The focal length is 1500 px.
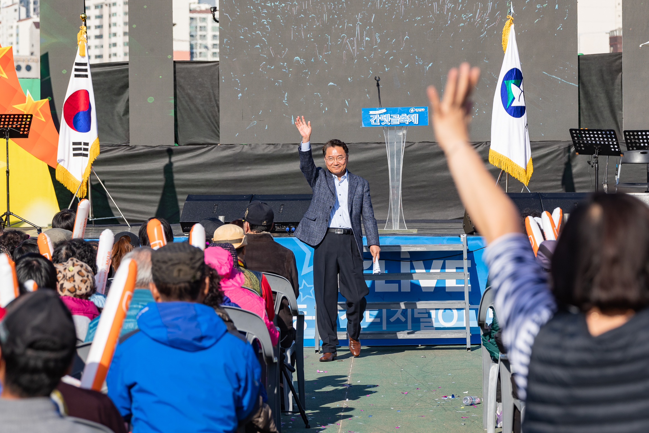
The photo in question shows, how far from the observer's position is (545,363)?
2.50 metres

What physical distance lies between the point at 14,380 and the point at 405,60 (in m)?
21.6

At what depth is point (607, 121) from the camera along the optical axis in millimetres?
24415

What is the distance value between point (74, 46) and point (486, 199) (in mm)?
22572

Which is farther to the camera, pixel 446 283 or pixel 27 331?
pixel 446 283

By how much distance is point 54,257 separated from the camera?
734 centimetres

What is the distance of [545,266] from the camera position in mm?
6529

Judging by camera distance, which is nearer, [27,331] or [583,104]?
[27,331]

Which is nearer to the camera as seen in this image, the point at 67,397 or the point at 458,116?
the point at 458,116

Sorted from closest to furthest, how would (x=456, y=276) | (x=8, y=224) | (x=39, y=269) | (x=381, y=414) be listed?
(x=39, y=269) → (x=381, y=414) → (x=456, y=276) → (x=8, y=224)

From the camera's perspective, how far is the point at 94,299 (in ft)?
21.4

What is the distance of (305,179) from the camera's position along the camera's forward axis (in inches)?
954

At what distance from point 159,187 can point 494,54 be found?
19.1 ft

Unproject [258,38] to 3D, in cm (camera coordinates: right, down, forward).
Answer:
(-107, -286, 2413)

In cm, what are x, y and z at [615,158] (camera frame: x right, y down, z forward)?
(471, -93, 2417)

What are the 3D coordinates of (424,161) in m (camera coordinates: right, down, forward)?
(1.61, -0.89, 24.14)

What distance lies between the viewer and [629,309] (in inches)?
96.8

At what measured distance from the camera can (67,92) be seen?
2167cm

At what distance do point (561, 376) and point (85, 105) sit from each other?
774 inches

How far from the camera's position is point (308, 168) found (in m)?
11.8

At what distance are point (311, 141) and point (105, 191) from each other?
11.4 feet

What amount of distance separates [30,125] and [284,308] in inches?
484

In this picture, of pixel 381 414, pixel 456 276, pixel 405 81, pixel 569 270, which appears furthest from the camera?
pixel 405 81
